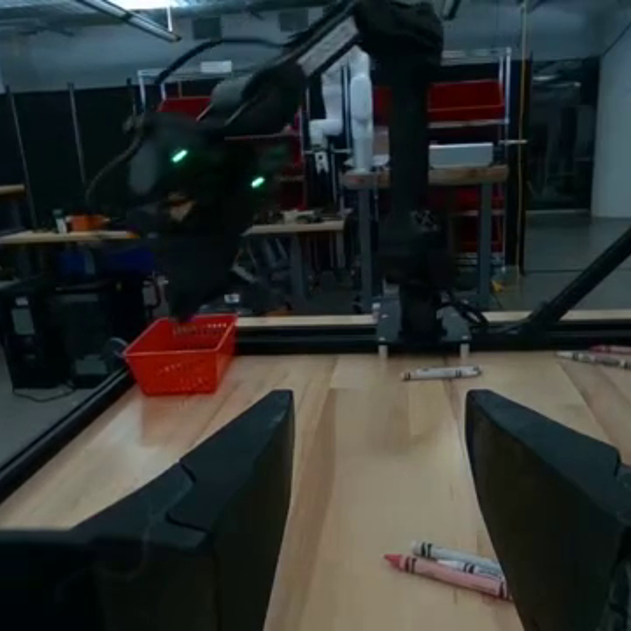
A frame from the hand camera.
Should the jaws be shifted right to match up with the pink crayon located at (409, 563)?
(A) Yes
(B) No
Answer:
(A) Yes
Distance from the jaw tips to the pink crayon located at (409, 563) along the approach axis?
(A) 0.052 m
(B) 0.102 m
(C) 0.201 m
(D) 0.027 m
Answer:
(C) 0.201 m
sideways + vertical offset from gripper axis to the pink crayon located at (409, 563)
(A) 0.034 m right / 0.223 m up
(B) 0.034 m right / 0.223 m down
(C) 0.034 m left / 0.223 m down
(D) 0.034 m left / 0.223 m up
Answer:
(B) 0.034 m right / 0.223 m down
